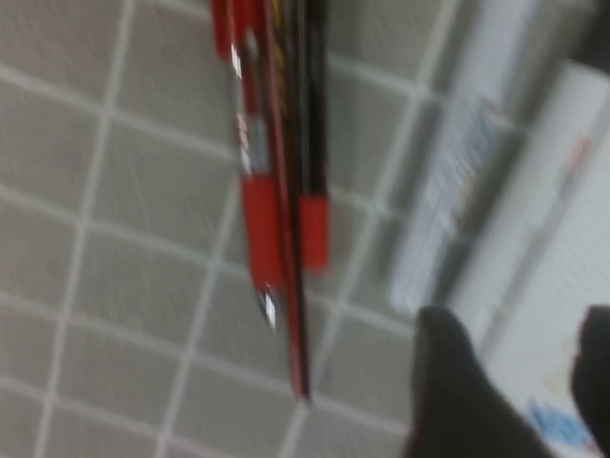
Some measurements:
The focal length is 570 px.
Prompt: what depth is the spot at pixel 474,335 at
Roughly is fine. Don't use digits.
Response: eight inches

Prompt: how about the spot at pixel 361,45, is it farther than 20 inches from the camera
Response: no

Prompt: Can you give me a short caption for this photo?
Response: A few slim writing tools lie on a grey surface with a pale grid, next to some white items.

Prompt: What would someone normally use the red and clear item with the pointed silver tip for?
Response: Writing or drawing

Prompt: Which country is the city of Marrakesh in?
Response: Marrakesh is in Morocco.

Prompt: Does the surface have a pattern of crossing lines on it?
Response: Yes, pale lines cross over the grey surface in a grid.

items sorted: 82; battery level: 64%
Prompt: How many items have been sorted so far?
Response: 82 items have been sorted so far.

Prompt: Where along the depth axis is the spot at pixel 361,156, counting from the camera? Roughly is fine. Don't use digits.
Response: eight inches

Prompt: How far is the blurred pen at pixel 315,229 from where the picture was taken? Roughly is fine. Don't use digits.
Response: eight inches

